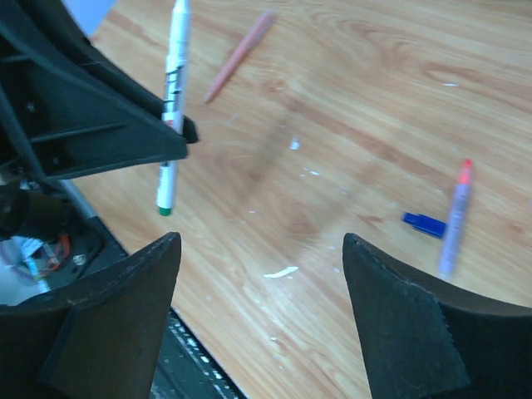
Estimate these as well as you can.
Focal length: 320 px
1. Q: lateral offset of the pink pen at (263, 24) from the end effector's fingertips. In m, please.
0.005 meters to the right.
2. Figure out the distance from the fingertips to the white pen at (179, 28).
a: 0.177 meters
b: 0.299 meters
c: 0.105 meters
c
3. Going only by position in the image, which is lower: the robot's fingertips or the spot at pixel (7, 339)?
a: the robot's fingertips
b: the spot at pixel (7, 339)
b
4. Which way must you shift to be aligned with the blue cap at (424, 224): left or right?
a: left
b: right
b
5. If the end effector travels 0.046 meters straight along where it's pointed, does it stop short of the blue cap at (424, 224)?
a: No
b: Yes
b
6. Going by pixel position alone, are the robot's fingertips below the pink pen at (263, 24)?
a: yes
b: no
a
